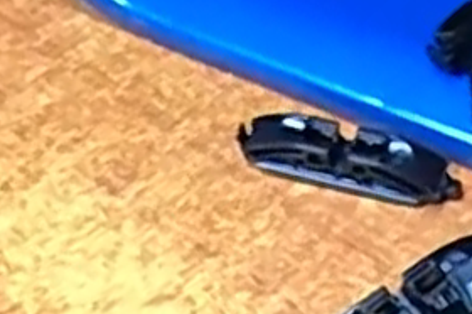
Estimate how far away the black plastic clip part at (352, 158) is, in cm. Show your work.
Opposite edges: (237, 131), (463, 187)
Physical size ≈ 8.4 cm
Apparent size = √((463 - 237)² + (187 - 131)²) = 233 px
Focal length ≈ 1110 px
Depth = focal length · physical size / apparent size = 1110 · 8.4 / 233 = 40.0 cm
